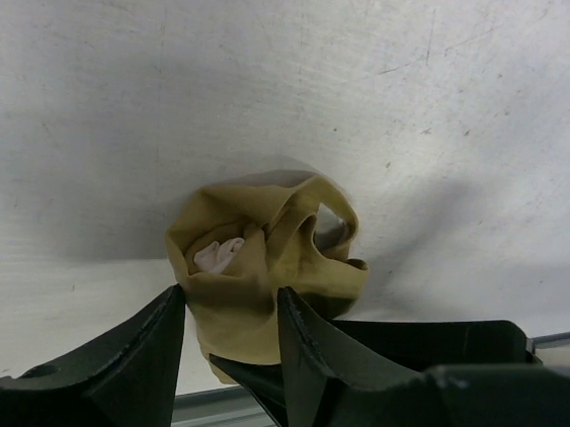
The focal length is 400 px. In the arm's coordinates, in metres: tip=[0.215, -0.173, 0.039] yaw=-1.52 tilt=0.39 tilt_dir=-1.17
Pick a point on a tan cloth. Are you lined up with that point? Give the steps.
Tan cloth: pixel (231, 304)
Spot straight below the gripper: (232, 293)
Offset right in the image ≈ -0.001 m
Offset up in the image ≈ -0.003 m
Image right, in the arm's axes = (cos(yaw), sin(yaw)) = (cos(-1.52), sin(-1.52)) = (0.051, -0.999)
Image up, in the arm's axes = (-sin(yaw), cos(yaw)) = (0.999, 0.051)
Move = offset right × image right + offset up × image up = -0.001 × (0.051, -0.999) + (-0.003) × (0.999, 0.051) = (-0.003, 0.001) m
Goal = tip + move = (0.215, -0.173) + (-0.003, 0.001) = (0.212, -0.172) m
Length of the move = √((-0.003)² + 0.001²) = 0.003 m
Lined up (within 0.02 m)? 0.003 < 0.02, so yes
